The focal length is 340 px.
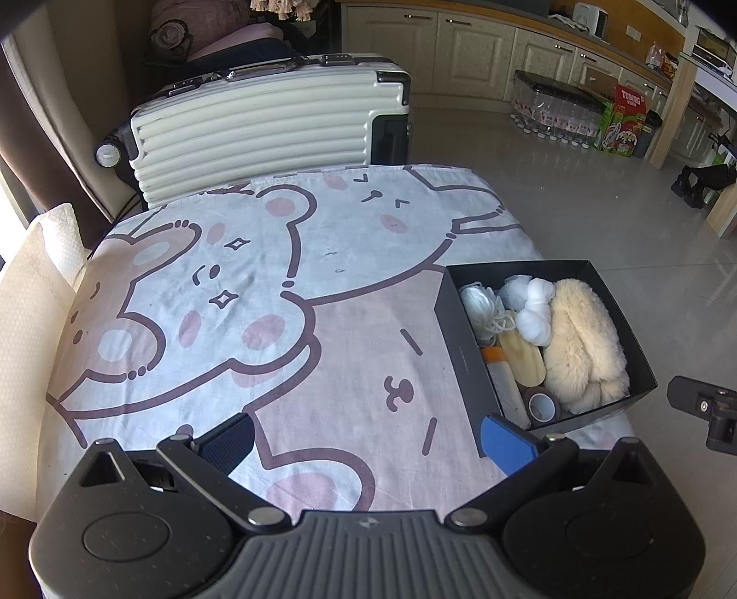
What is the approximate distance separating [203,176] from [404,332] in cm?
43.8

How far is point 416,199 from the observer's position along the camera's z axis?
506 mm

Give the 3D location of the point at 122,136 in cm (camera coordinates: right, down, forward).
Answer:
(-39.2, -32.2, 37.6)

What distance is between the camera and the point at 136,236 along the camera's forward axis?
0.467 metres

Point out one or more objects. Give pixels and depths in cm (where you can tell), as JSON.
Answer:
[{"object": "cartoon-bear cloth", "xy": [258, 286], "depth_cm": 40.2}, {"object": "black box", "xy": [461, 341], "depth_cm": 31.3}, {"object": "tape roll", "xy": [544, 406], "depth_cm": 29.4}, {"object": "white cushion", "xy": [32, 295]}, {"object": "orange-capped roll", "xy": [502, 378]}, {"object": "cream plush toy", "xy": [585, 346], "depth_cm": 29.1}]

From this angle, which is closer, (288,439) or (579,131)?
(288,439)

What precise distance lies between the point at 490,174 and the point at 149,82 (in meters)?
0.954

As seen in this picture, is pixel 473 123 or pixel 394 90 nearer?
pixel 394 90

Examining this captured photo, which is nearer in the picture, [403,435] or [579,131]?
[403,435]

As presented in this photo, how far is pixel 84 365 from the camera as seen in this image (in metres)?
0.343

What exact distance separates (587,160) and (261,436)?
4.929ft

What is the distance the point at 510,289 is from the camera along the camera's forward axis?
1.142ft

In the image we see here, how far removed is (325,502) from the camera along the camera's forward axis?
0.890 feet

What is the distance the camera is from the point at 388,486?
28.1cm

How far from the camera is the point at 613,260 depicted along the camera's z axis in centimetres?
71.7

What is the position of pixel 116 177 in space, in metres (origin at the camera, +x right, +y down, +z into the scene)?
(-0.459, -0.293, 0.454)

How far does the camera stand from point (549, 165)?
0.983 m

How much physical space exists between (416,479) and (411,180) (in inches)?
18.12
